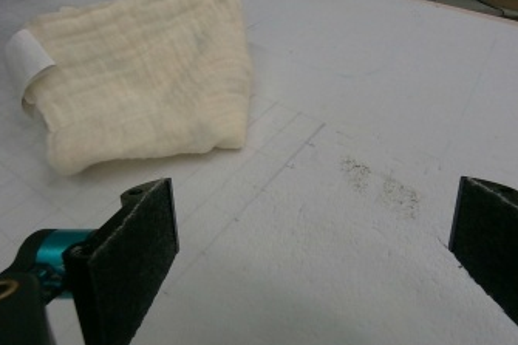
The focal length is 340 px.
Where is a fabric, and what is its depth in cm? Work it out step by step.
Position in the image: (139, 96)
Edge pixels: (24, 97), (249, 62)
Size in the image = √((249 − 24)² + (97 − 62)²) = 228 px
Actual size ≈ 13.6 cm
Distance from the camera = focal length × actual size ÷ size in the image = 340 × 13.6 ÷ 228 = 20.3 cm
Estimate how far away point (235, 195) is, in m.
0.181
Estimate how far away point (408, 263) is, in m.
0.156
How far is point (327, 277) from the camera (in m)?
0.150
